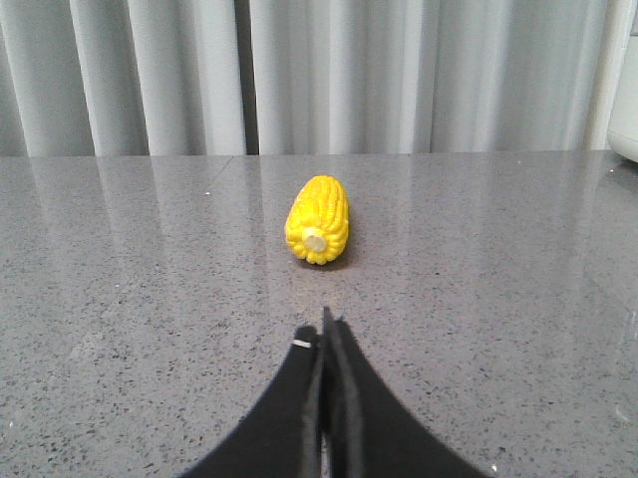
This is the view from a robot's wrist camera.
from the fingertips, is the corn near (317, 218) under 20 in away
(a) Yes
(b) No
a
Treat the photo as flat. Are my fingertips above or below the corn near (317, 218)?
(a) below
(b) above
a
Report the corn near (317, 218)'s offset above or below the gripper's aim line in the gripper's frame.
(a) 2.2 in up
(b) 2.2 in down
b
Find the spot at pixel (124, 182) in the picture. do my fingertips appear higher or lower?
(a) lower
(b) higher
a
